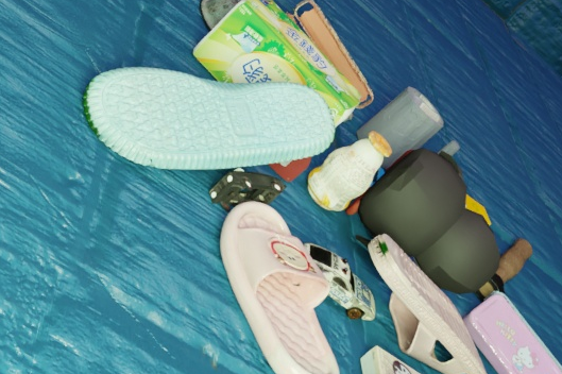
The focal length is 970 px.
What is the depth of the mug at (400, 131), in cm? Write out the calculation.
Endpoints: (383, 165), (441, 115)
Physical span ≈ 11.3 cm
Span in pixels = √((441 − 383)² + (165 − 115)²) = 77 px
Depth = focal length × physical span ÷ span in pixels = 970 × 11.3 ÷ 77 = 142.4 cm
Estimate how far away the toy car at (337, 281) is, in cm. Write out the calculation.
Endpoints: (306, 242), (371, 320)
Physical span ≈ 10.9 cm
Span in pixels = √((371 − 306)² + (320 − 242)²) = 102 px
Depth = focal length × physical span ÷ span in pixels = 970 × 10.9 ÷ 102 = 103.7 cm
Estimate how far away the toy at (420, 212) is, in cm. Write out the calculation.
Endpoints: (381, 175), (495, 273)
Physical span ≈ 18.3 cm
Span in pixels = √((495 − 381)² + (273 − 175)²) = 150 px
Depth = focal length × physical span ÷ span in pixels = 970 × 18.3 ÷ 150 = 118.3 cm
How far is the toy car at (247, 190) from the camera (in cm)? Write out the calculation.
Endpoints: (209, 195), (285, 184)
Physical span ≈ 8.1 cm
Span in pixels = √((285 − 209)² + (195 − 184)²) = 77 px
Depth = focal length × physical span ÷ span in pixels = 970 × 8.1 ÷ 77 = 102.0 cm
